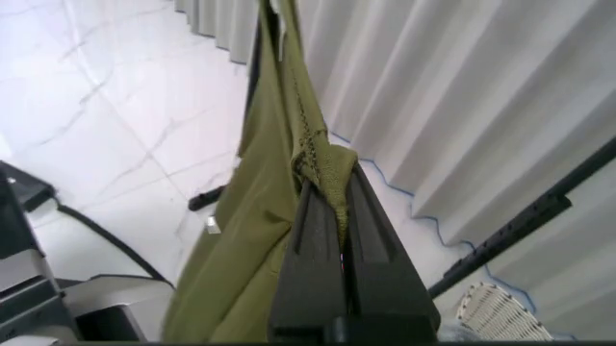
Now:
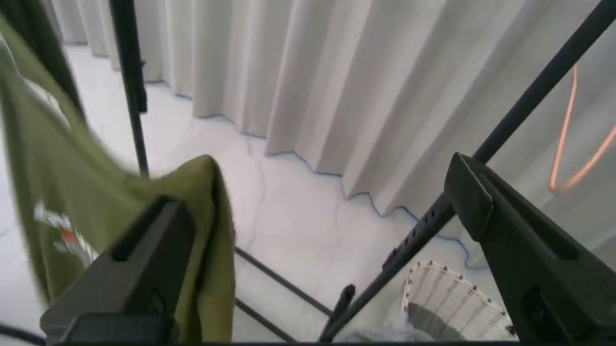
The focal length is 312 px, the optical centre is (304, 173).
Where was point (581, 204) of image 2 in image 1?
out of view
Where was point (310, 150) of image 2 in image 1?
[388, 163]
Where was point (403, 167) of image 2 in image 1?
[482, 198]
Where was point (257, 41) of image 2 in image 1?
[362, 53]
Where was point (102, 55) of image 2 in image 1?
[224, 47]
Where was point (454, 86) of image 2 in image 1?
[557, 124]
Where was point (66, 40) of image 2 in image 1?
[200, 32]
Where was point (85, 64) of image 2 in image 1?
[209, 53]
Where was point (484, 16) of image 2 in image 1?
[609, 56]
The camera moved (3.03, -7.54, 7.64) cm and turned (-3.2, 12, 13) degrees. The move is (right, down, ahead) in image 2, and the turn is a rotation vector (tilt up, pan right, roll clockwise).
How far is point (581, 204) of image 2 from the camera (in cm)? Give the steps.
Same point in image 1: out of view, so can't triangulate
Depth by eye ≈ 97.4 cm
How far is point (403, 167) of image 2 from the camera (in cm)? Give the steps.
Same point in image 1: (482, 198)
Lens distortion: small
With the camera's turn undone = (482, 198) rotated by (3.2, -12, -13) degrees = (403, 149)
Parallax in y = 149 - 167 = -18 px
Pixels from centre = 149 - 173 = -24 px
Depth = (focal length * move down - pixels from centre * move ahead) / parallax = (312 * (-7.54) - (-24) * 7.64) / (-18) = (-2352.48 - (-183.36)) / (-18) = -2169.12 / (-18) = 120.5 cm
